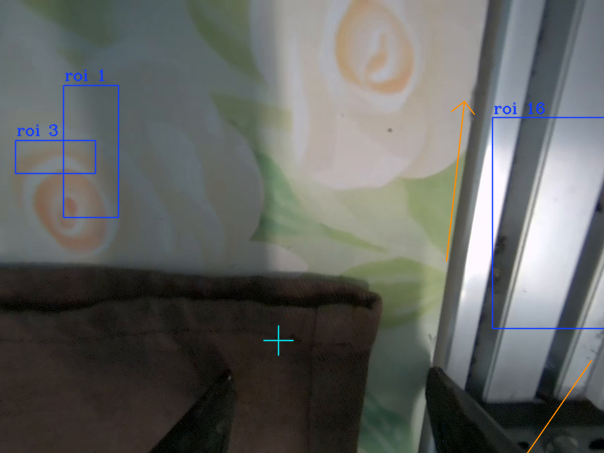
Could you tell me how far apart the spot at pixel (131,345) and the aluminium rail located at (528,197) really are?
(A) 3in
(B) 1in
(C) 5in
(C)
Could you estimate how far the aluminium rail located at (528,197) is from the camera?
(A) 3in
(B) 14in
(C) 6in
(A)
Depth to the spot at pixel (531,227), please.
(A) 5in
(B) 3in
(B)
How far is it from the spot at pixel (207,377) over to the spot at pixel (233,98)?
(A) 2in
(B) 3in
(B)
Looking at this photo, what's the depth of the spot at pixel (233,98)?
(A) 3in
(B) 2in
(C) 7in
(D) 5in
(A)
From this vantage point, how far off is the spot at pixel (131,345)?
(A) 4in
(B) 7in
(A)
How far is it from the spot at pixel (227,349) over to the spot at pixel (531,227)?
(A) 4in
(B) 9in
(A)
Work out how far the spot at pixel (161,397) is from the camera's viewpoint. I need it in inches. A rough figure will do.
4in
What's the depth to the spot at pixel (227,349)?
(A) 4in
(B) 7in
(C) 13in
(A)
